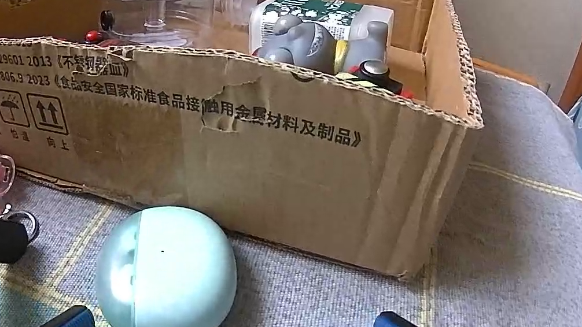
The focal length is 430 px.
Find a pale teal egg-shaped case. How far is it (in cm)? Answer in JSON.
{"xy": [166, 275], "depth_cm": 14.1}
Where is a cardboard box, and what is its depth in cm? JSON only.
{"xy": [250, 142], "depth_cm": 14.4}
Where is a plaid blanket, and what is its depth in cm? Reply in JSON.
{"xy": [511, 281], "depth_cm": 16.9}
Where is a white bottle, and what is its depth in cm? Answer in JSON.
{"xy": [320, 12], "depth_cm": 23.4}
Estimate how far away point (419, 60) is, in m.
0.306
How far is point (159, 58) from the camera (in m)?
0.134
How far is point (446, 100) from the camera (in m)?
0.164
